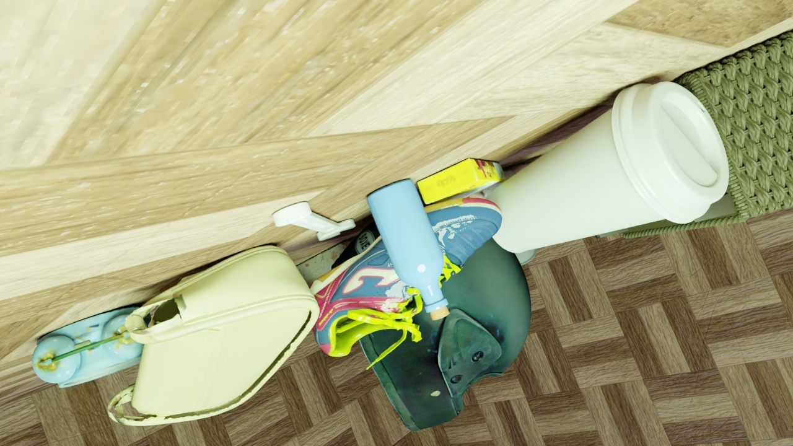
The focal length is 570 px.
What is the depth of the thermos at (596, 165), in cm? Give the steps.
Edge pixels: (487, 195), (726, 153)
Actual span across the view ≈ 24.4 cm
Span in pixels = √((726 - 487)² + (195 - 153)²) = 243 px
Depth = focal length · actual span / span in pixels = 570 · 24.4 / 243 = 57.2 cm
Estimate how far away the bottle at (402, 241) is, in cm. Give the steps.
Edge pixels: (388, 185), (441, 319)
Actual span across the view ≈ 13.5 cm
Span in pixels = √((441 - 388)² + (319 - 185)²) = 144 px
Depth = focal length · actual span / span in pixels = 570 · 13.5 / 144 = 53.4 cm
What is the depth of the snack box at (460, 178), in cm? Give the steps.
Edge pixels: (420, 196), (499, 164)
Actual span across the view ≈ 9.4 cm
Span in pixels = √((499 - 420)² + (196 - 164)²) = 85 px
Depth = focal length · actual span / span in pixels = 570 · 9.4 / 85 = 63.0 cm
